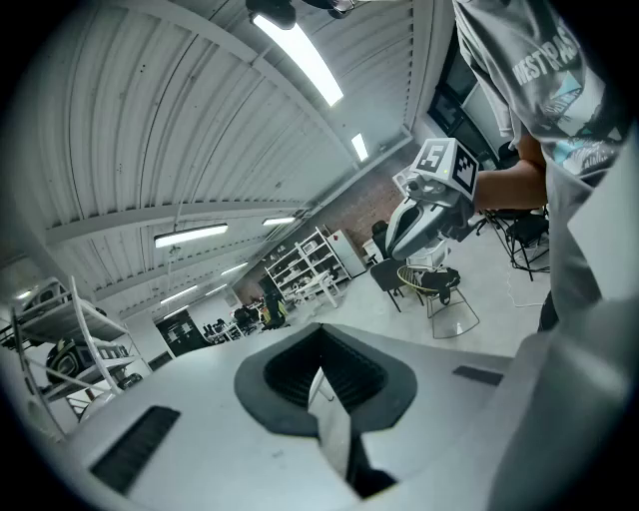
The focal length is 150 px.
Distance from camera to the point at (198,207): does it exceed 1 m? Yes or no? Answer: yes
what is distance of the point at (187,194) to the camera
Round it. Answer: 1.6 m or so.
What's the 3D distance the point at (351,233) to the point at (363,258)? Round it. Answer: Estimated: 1.0 m.
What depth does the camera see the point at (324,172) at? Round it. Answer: Approximately 3.6 m.
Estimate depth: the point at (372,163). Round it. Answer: About 3.9 m from the camera.
